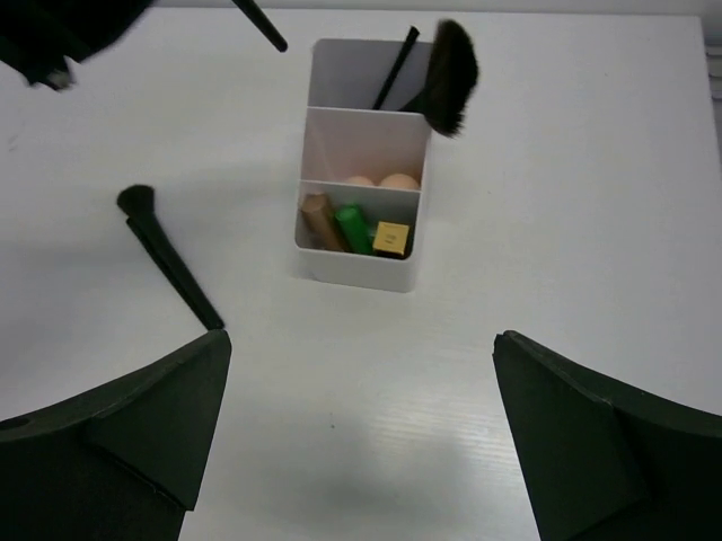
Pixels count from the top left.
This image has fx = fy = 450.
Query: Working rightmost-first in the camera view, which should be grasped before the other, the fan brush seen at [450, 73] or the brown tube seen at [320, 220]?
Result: The fan brush
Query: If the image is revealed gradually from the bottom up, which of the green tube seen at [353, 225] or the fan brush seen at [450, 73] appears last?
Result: The fan brush
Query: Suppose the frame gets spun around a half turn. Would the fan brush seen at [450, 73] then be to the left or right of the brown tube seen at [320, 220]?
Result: Left
